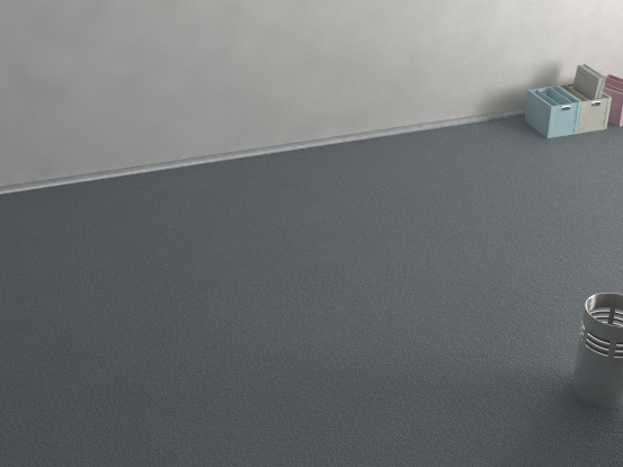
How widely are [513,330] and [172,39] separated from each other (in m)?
2.20

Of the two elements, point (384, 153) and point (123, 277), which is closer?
point (123, 277)

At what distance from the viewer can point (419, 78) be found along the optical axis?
5593 mm

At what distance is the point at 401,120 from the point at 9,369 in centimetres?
275

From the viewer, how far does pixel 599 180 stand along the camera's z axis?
5.24 m

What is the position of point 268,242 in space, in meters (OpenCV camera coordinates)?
(-0.20, 0.04, 4.70)

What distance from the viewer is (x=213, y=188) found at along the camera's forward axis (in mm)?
5142

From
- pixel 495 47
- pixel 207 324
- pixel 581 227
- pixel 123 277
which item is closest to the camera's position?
pixel 207 324

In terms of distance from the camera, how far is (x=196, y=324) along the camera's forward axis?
4.15m

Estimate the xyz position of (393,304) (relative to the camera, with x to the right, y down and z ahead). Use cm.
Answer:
(34, 30, 429)

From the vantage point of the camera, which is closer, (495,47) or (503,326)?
(503,326)

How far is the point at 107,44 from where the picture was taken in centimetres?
489

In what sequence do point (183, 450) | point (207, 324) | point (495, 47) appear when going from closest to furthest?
1. point (183, 450)
2. point (207, 324)
3. point (495, 47)

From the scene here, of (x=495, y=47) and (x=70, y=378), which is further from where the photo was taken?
(x=495, y=47)

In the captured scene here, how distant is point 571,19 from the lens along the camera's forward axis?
18.8 feet

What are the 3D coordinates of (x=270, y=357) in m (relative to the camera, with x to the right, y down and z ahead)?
(-0.16, 0.49, 3.98)

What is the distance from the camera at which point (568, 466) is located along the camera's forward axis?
11.5 feet

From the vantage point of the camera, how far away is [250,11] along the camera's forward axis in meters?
5.06

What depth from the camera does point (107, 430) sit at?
11.8 ft

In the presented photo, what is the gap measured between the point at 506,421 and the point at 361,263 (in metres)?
1.11

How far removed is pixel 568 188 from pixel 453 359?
61.7 inches

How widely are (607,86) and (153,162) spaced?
2612mm

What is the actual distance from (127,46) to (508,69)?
2.20 m
